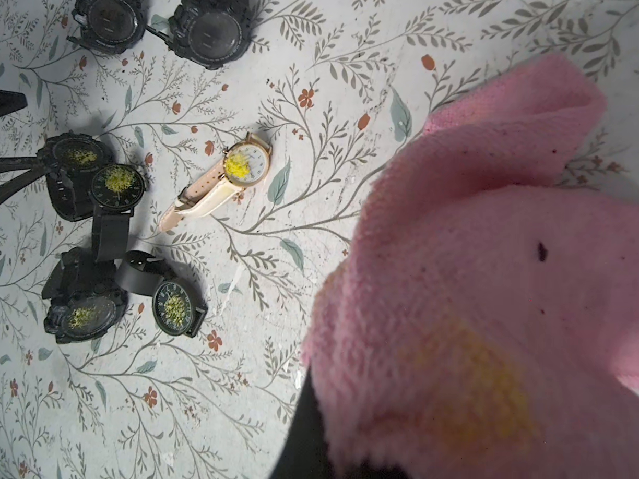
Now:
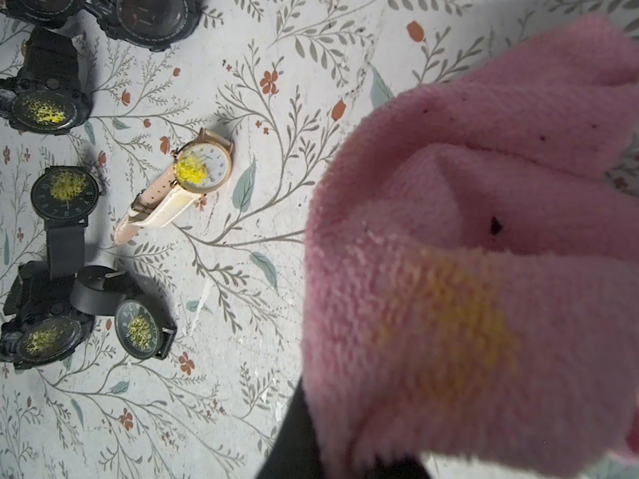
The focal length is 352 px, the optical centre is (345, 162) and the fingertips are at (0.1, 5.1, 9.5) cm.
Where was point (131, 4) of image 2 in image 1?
[199, 31]
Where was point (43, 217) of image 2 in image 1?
[97, 206]
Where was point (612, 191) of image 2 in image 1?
[578, 189]
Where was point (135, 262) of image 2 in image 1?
[172, 250]
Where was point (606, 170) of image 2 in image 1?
[571, 170]
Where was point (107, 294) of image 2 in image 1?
[149, 275]
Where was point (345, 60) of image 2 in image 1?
[370, 82]
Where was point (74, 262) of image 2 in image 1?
[118, 247]
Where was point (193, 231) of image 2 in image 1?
[230, 222]
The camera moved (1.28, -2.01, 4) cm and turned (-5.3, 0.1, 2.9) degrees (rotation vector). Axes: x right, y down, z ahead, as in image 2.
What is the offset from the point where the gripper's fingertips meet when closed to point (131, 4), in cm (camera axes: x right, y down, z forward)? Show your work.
Match in image 1: (199, 31)
Lens distortion: small
Without the rotation = (199, 31) rotated by (5.3, -0.1, -2.9) degrees = (185, 0)
Shift in x = 185 - 131 = 54 px
Pixels from centre = 185 - 345 = -160 px
Depth = (focal length * move right - pixels from centre * move ahead) / shift = (352 * 1.28 - (-160) * 4) / 54 = (450.56 - (-640)) / 54 = 1090.56 / 54 = 20.2 cm
Right of the camera ≈ -12.2 cm
Down from the camera ≈ -8.4 cm
From the fingertips = (right, down, depth) - fingertips = (-12.2, -8.4, 20.2) - (0.1, 5.1, 9.5) = (-12.3, -13.5, 10.7) cm
Between the fingers? no
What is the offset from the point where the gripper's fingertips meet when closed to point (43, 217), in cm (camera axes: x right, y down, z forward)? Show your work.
Match in image 1: (97, 206)
Lens distortion: small
Without the rotation = (97, 206) rotated by (5.3, -0.1, -2.9) degrees = (100, 186)
Shift in x = 100 - 43 = 57 px
Pixels from centre = 100 - 345 = -245 px
Depth = (focal length * move right - pixels from centre * move ahead) / shift = (352 * 1.28 - (-245) * 4) / 57 = (450.56 - (-980)) / 57 = 1430.56 / 57 = 25.1 cm
Right of the camera ≈ -21.6 cm
Down from the camera ≈ 3.7 cm
From the fingertips = (right, down, depth) - fingertips = (-21.6, 3.7, 25.1) - (0.1, 5.1, 9.5) = (-21.7, -1.4, 15.6) cm
Between the fingers? no
